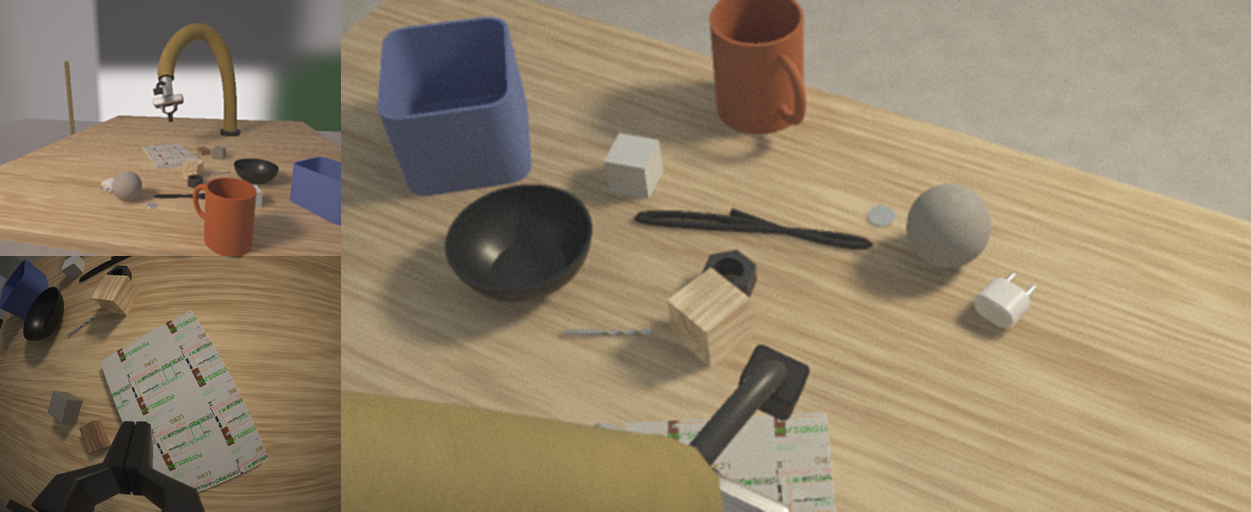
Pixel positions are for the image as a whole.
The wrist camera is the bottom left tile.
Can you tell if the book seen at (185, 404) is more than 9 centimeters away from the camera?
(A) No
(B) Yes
(B)
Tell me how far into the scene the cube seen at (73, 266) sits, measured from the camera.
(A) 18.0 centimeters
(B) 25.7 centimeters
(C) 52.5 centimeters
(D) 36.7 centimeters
(B)
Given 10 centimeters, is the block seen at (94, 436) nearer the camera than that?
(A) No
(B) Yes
(A)
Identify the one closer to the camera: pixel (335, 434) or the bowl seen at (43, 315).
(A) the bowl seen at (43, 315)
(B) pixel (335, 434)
(B)
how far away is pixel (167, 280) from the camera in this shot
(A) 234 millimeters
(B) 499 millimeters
(A)
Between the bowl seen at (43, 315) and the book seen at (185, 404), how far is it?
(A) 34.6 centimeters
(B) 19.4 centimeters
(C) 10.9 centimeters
(A)
